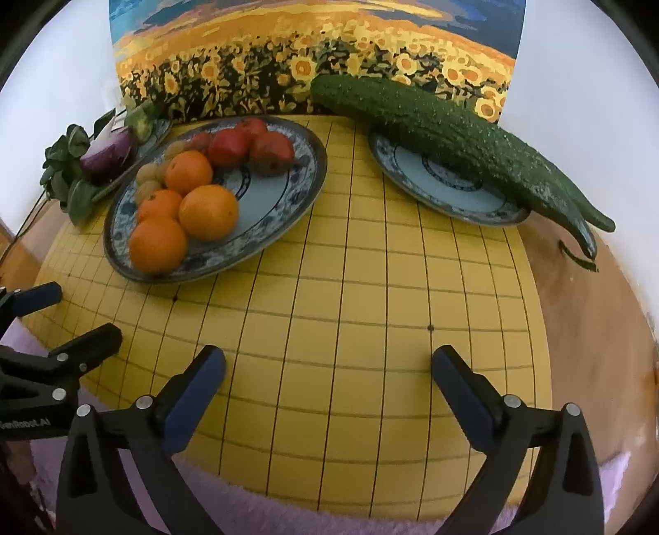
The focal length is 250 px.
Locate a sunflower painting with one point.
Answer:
[313, 54]

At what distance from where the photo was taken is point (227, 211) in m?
0.124

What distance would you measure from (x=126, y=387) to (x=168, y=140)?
10.44 inches

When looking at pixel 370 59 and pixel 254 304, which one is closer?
pixel 254 304

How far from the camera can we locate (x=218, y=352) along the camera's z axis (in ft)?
0.330

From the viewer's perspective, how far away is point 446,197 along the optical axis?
163mm

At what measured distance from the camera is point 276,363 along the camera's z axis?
11.2cm

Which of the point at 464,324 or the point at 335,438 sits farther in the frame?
the point at 464,324

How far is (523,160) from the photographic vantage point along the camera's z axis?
5.11 inches

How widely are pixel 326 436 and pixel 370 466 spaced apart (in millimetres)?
25

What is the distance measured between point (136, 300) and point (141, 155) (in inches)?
7.09

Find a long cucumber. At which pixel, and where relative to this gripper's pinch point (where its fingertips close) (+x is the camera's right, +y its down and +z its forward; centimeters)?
(453, 136), offset (8.4, -13.2, 1.1)

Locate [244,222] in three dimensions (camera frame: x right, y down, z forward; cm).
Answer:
(-5.3, -3.3, 14.6)

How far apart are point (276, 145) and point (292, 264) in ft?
0.265

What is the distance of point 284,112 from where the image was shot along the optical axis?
0.785 feet

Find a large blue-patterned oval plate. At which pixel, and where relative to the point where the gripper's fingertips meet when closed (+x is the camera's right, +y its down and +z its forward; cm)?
(284, 198), offset (-3.0, -8.6, 2.5)

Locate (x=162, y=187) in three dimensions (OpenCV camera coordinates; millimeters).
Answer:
(-124, -66, 149)

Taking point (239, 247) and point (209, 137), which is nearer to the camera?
point (239, 247)

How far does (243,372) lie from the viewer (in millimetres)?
110

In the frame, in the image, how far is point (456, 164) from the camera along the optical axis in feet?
0.518
